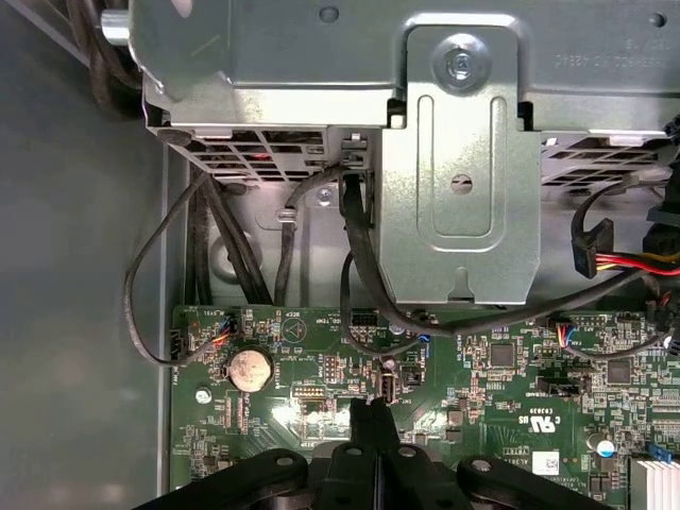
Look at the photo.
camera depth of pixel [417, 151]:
12.4 cm
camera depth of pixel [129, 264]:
17.0 cm
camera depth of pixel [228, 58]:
12.1 cm
